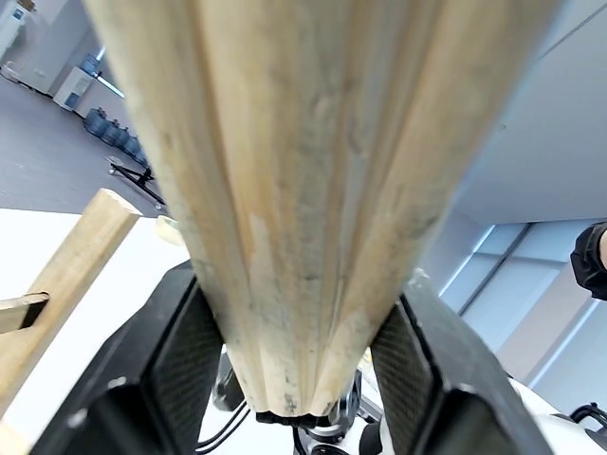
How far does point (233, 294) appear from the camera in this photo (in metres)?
0.064

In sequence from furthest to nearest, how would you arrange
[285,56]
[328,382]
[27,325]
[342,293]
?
[27,325], [328,382], [342,293], [285,56]

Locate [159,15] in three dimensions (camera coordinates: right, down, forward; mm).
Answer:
(-18, -28, 35)

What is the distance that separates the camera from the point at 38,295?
21.1 centimetres

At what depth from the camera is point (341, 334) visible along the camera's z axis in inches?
2.83

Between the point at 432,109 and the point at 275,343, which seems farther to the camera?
the point at 275,343

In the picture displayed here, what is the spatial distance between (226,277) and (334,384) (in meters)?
0.063

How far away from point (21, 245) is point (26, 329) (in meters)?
0.399

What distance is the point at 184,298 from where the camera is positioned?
0.065 metres

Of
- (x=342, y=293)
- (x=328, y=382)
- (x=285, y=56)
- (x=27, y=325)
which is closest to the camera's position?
(x=285, y=56)

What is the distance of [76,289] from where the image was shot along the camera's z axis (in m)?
0.222

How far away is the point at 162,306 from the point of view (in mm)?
62

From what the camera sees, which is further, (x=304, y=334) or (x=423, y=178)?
(x=304, y=334)

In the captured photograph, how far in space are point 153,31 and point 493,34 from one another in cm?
4.0

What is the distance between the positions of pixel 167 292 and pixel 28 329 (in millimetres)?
232

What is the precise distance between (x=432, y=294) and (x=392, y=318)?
1.1cm

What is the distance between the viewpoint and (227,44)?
3.4 cm

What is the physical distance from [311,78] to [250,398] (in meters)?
0.112

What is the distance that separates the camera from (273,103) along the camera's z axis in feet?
0.122

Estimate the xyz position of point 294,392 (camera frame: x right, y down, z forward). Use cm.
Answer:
(-0.3, 5.2, 9.9)

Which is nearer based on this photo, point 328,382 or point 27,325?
point 328,382

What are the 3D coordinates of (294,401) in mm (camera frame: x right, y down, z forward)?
(-3, 58, 105)

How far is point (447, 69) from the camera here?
0.118 ft
